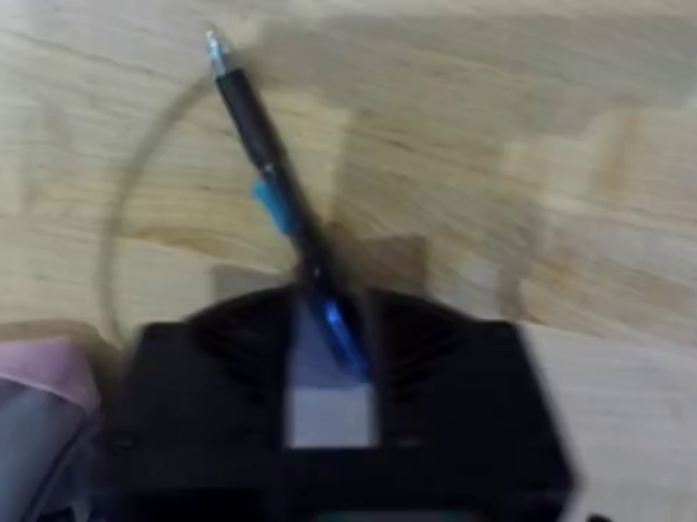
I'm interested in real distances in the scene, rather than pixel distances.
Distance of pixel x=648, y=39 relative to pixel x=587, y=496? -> 7.4 in.
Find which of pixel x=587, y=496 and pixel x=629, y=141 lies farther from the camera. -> Pixel x=587, y=496.
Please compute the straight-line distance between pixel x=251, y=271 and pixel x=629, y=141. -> 5.9 in.
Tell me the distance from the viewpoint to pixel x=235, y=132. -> 7.6 in.
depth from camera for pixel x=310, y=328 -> 8.7 in.
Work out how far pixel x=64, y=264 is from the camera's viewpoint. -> 7.9 in.
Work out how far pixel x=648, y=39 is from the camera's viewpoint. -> 7.6 in.
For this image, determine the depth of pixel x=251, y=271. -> 8.1 in.
